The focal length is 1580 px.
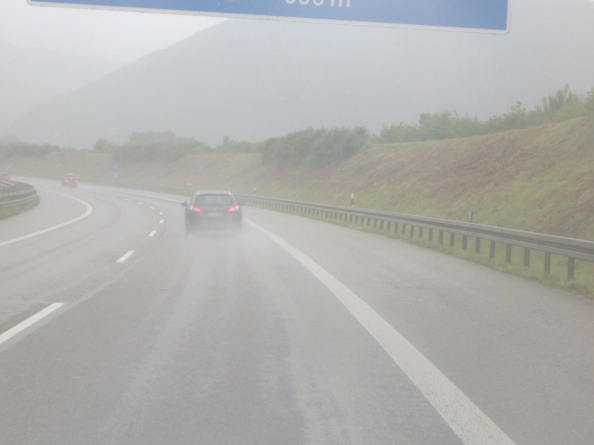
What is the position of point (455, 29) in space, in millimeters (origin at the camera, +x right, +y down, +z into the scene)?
(3630, -4403, 36188)

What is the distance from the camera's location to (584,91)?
36.1 meters

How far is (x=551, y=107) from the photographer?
119 feet

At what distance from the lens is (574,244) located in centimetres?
3626

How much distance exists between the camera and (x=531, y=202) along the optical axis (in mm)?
36379

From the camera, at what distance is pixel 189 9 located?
35.9m

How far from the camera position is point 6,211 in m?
35.8

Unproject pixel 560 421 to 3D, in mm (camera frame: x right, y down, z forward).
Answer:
(5988, 4501, 36030)

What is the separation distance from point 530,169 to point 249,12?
7393 mm

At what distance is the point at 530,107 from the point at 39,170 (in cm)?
1134

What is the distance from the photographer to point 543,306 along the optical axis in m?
36.2

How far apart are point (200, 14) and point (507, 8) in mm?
7047

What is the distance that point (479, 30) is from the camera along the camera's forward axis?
3619 cm

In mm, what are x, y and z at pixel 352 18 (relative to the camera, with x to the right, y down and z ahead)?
(1280, -4632, 36077)

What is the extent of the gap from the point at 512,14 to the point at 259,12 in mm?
5783

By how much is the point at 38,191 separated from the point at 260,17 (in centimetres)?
640

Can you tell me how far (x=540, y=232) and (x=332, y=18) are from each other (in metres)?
6.81

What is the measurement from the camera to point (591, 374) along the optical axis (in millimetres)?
36116
